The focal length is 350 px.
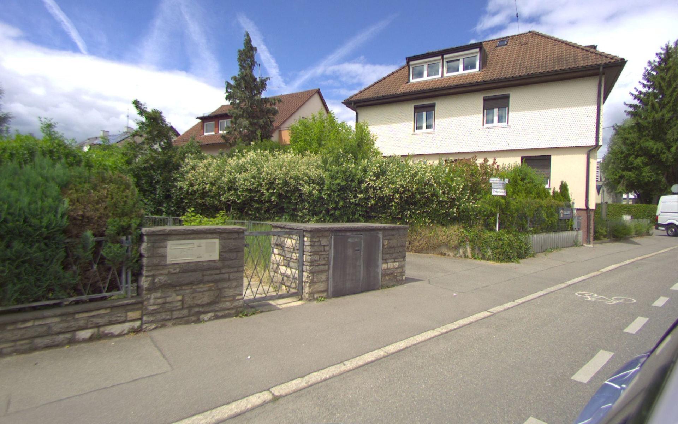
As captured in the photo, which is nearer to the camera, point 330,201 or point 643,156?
point 330,201

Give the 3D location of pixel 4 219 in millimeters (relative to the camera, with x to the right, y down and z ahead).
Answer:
(-3084, 107, 3274)

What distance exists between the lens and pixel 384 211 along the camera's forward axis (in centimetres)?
1116

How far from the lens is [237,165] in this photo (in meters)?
12.7

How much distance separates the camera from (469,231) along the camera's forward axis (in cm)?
1008

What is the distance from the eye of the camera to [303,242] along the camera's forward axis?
5.57 m

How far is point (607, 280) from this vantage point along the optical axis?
7589 millimetres

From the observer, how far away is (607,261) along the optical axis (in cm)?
1007

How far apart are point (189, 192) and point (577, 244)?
578 inches

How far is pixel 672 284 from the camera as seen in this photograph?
23.7 feet

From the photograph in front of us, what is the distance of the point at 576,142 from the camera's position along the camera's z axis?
14745 millimetres

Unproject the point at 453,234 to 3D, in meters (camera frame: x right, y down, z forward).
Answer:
(3.47, 0.75, 10.20)

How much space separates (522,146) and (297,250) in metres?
13.9

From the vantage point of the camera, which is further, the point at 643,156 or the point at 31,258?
the point at 643,156

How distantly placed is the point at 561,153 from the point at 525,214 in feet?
20.4

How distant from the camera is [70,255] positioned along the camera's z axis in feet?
12.1

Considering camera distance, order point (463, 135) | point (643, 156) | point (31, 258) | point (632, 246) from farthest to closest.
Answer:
point (643, 156) → point (463, 135) → point (632, 246) → point (31, 258)

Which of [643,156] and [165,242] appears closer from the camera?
[165,242]

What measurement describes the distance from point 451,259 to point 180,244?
7.18 metres

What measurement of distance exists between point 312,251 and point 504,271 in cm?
511

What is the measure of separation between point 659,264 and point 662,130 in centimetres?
3016

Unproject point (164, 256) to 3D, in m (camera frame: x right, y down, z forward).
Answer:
(-1.97, 0.54, 4.08)

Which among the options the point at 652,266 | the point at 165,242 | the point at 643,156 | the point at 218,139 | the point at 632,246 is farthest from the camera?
the point at 643,156
